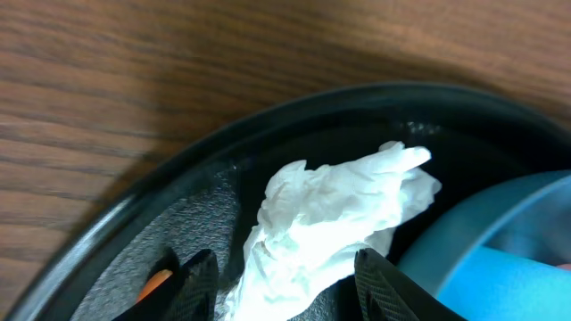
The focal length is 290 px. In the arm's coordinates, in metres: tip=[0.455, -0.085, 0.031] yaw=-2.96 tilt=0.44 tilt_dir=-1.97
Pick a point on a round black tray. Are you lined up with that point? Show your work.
Round black tray: pixel (492, 143)
Where the gripper would land: (276, 247)
Error right in the picture ≈ 0.117 m
Error up in the picture ≈ 0.040 m
Picture right, in the arm's axes = (cos(yaw), sin(yaw)) = (cos(-2.96), sin(-2.96)) = (-0.984, -0.181)
Picture up, in the arm's axes = (-sin(yaw), cos(yaw)) = (0.181, -0.984)
Move = error right · picture right + error up · picture up = 0.117 · (-0.984, -0.181) + 0.040 · (0.181, -0.984) = (-0.108, -0.061) m
New position = tip + move = (0.455, -0.085) + (-0.108, -0.061) = (0.347, -0.146) m
Distance to move = √((-0.108)² + (-0.061)²) = 0.124 m
Lined up (within 0.02 m)? 0.124 ≥ 0.02, so no
